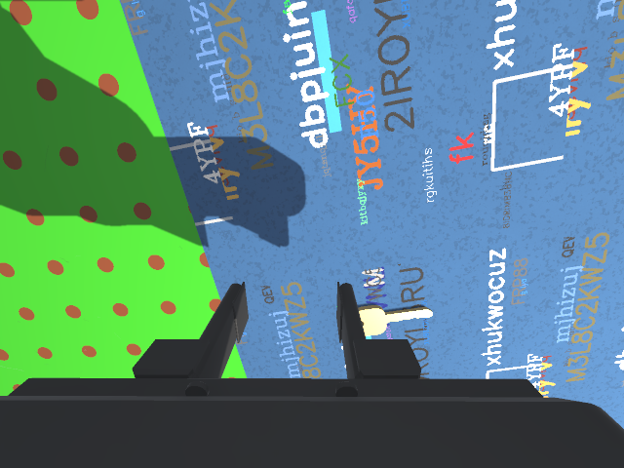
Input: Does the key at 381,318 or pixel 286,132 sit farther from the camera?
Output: The key at 381,318.
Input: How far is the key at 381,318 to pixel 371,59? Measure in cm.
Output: Approx. 13.8 cm.
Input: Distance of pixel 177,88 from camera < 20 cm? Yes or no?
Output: Yes.
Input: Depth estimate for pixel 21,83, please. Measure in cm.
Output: Approx. 12.3 cm.
